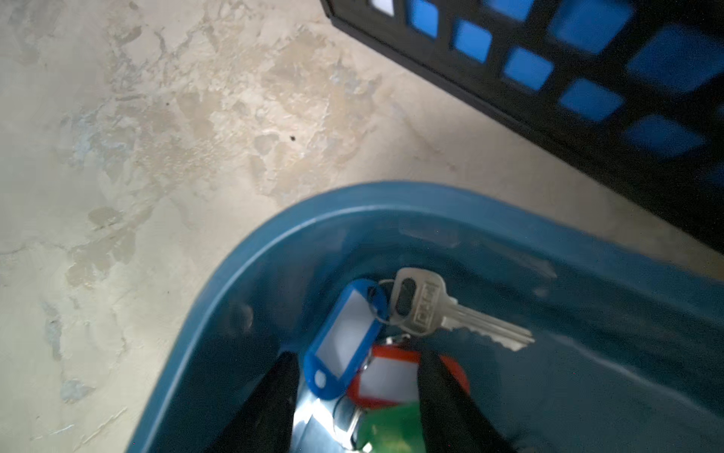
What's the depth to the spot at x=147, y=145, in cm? ~16.5 cm.
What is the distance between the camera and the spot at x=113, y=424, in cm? ~14.2 cm.
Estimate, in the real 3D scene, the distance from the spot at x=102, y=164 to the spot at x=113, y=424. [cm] ~15.1 cm.
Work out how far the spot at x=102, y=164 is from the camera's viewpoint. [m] ~0.173 m.
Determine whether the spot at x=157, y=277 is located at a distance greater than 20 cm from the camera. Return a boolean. False
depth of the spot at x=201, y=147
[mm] ~153 mm.
